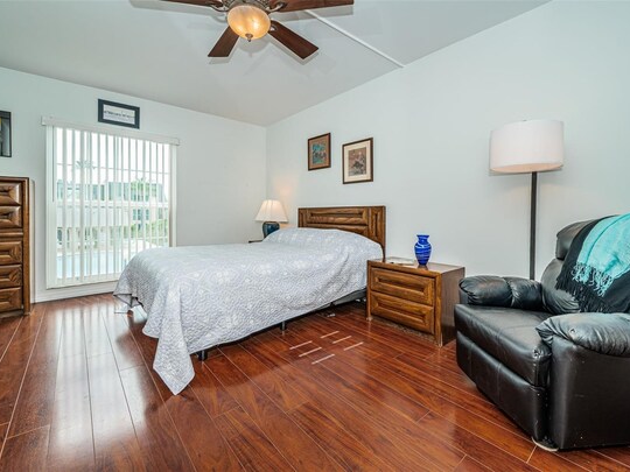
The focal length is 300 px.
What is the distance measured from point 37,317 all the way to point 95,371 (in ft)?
5.41

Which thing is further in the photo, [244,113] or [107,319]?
[244,113]

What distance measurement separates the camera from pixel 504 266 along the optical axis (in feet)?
8.16

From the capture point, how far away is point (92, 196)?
149 inches

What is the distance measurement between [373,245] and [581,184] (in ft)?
5.90

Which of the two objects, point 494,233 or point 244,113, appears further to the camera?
point 244,113

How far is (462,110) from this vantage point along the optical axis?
2.74 meters

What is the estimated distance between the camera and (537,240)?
232cm

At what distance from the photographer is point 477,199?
2.65m

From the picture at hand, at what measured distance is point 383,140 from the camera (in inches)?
134

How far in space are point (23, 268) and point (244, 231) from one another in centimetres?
278

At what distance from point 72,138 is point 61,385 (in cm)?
308

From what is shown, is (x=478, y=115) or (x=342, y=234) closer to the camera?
(x=478, y=115)

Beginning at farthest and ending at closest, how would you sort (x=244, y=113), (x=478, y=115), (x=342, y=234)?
(x=244, y=113) > (x=342, y=234) > (x=478, y=115)

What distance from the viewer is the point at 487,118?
102 inches

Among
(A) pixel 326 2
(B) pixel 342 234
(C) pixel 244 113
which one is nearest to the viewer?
(A) pixel 326 2

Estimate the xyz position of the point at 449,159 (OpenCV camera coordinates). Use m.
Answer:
(1.28, -0.73, 2.83)

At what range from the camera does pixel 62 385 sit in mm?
1831

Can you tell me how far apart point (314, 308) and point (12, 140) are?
3794mm

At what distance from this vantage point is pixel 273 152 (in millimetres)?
5155

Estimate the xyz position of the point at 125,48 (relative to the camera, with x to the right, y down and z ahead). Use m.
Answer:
(-1.79, -1.77, 2.85)

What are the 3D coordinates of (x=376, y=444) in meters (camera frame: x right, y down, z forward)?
(0.28, 0.95, 1.37)

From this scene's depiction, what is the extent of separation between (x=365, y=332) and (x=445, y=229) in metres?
1.25
